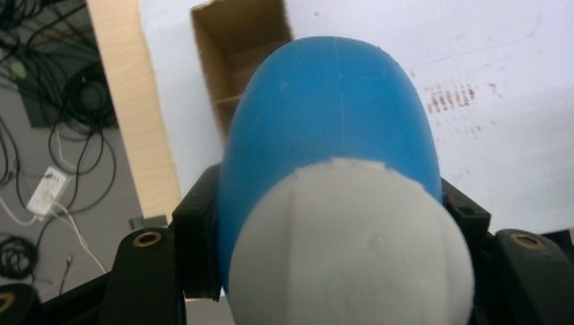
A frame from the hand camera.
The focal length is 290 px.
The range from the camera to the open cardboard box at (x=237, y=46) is 43.0 centimeters.
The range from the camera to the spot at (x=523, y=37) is 44.0 centimeters.
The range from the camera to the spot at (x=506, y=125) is 45.0 centimeters.
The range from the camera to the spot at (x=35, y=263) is 124.0 centimeters.
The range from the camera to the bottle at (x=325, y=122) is 6.7 centimeters.
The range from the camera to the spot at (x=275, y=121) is 7.1 centimeters.
